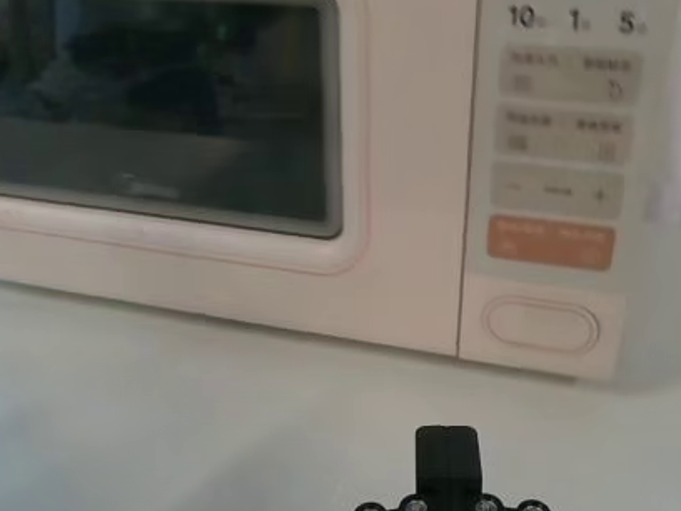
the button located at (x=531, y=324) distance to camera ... 0.33 m
